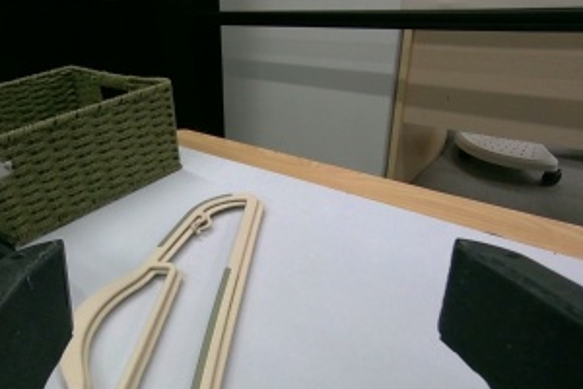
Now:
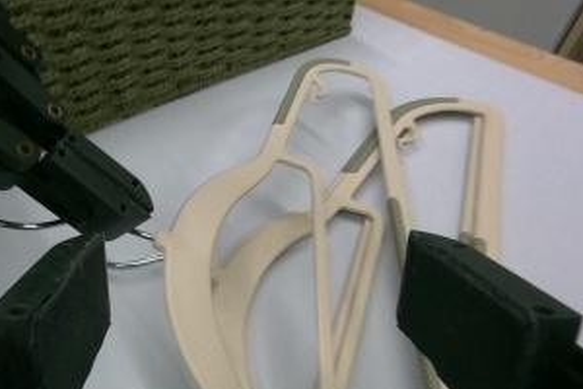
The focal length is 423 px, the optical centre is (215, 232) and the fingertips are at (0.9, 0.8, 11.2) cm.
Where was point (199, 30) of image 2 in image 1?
[66, 182]
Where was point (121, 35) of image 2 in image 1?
[11, 193]
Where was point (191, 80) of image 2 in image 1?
[67, 214]
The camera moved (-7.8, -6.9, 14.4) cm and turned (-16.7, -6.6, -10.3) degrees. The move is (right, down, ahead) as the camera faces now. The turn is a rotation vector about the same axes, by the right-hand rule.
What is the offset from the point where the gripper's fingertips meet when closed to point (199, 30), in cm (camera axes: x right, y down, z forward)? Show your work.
In image 1: (66, 182)
Lens distortion: small
With the camera's turn undone = (66, 182) rotated by (16.7, 6.6, 10.3) degrees = (132, 29)
Disparity in x = 132 - 199 = -67 px
Pixels from centre = 132 - 215 = -83 px
Depth = (focal length × move right - pixels from centre × move ahead) / disparity = (423 × (-7.8) - (-83) × 14.4) / (-67) = (-3299.4 - (-1195.2)) / (-67) = -2104.2 / (-67) = 31.4 cm
Right of the camera ≈ -1.2 cm
Down from the camera ≈ -15.1 cm
From the fingertips = (right, down, depth) - fingertips = (-1.2, -15.1, 31.4) - (0.9, 0.8, 11.2) = (-2.1, -15.9, 20.2) cm
Would the fingertips close on that exact spot? no
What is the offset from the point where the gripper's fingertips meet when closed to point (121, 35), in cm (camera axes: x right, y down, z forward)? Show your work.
In image 1: (11, 193)
Lens distortion: too large to triangulate
Estimated depth ≈ 27.6 cm
Right of the camera = (x - centre x) × depth / focal length = (121 - 215) × 27.6 / 423 = -6.1 cm
Down from the camera = (y - centre y) × depth / focal length = (35 - 232) × 27.6 / 423 = -12.9 cm
From the fingertips = (right, down, depth) - fingertips = (-6.1, -12.9, 27.6) - (0.9, 0.8, 11.2) = (-7.0, -13.7, 16.4) cm
Would the fingertips close on that exact spot? no
